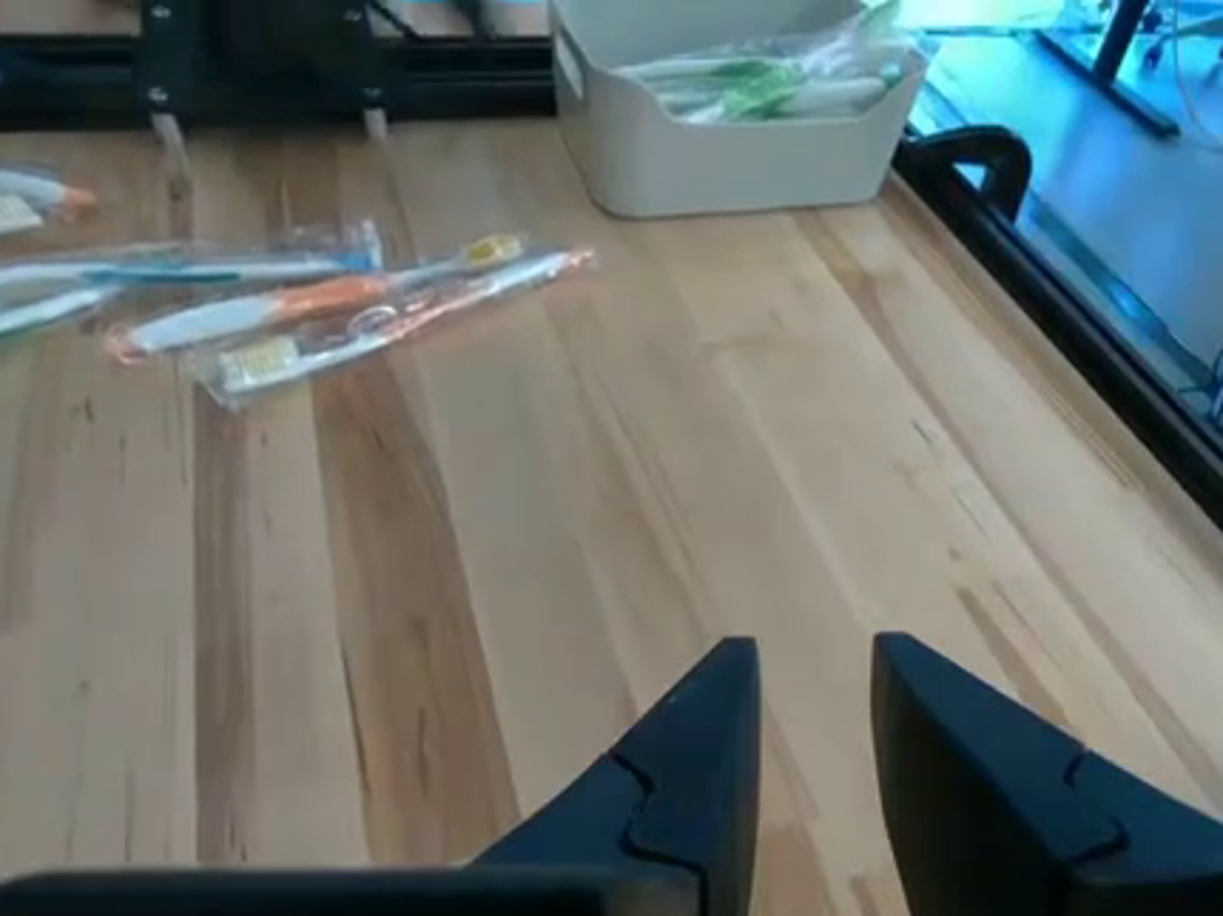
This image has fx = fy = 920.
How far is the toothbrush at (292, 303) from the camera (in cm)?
40.6
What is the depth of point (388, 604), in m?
0.320
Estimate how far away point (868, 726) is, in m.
0.316
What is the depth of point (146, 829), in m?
0.258
